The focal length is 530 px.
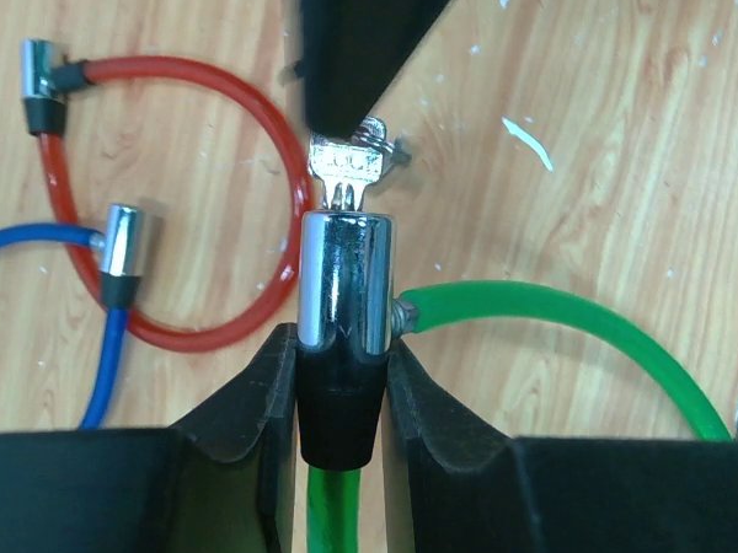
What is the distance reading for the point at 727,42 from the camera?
229 mm

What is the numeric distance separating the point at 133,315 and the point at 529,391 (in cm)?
23.6

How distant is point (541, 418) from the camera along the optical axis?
0.250m

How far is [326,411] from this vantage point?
11.6 cm

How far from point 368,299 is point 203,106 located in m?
0.252

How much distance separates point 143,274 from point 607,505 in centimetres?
33.6

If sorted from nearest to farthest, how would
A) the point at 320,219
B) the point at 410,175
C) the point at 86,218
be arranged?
the point at 320,219 < the point at 410,175 < the point at 86,218

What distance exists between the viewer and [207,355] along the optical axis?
312 mm

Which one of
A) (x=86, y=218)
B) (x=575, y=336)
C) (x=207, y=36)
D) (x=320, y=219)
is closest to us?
(x=320, y=219)

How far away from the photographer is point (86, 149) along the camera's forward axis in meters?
0.348

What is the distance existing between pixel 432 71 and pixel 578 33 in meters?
0.070

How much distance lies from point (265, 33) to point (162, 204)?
120 millimetres

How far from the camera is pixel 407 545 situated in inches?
3.22

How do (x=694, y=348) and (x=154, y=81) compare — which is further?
(x=154, y=81)

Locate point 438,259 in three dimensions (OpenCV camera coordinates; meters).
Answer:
(0.035, -0.008, 0.268)

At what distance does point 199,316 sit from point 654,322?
240mm

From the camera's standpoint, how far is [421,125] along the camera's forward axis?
0.895 ft

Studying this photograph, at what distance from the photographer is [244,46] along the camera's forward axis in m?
0.309

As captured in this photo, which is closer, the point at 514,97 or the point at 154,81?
the point at 514,97

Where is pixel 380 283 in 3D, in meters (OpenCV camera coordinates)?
(0.002, 0.001, 0.114)

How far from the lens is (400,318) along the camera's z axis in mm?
133

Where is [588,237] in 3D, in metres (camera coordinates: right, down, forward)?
(0.100, -0.018, 0.245)

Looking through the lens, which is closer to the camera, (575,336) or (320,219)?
(320,219)
